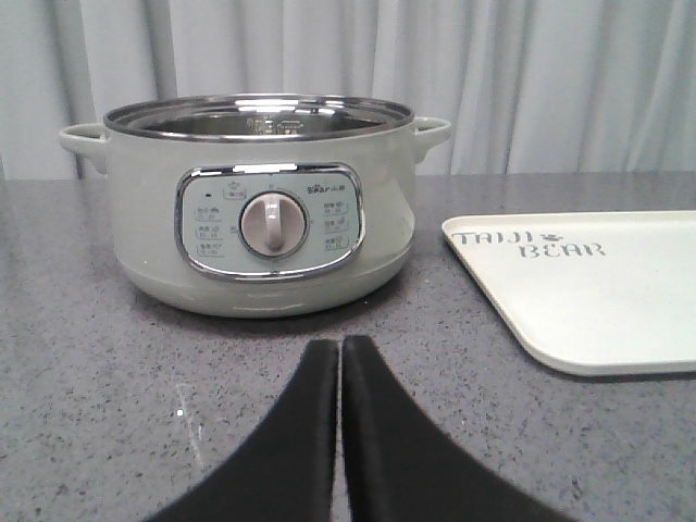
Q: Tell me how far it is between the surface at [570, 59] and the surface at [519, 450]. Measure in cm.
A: 63.1 cm.
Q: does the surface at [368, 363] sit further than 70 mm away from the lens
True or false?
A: True.
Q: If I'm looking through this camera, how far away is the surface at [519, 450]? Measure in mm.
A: 272 mm.
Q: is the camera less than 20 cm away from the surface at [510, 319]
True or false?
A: False.
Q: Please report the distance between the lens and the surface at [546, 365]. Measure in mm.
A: 338 mm.
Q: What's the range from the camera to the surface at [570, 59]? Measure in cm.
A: 74.3 cm.
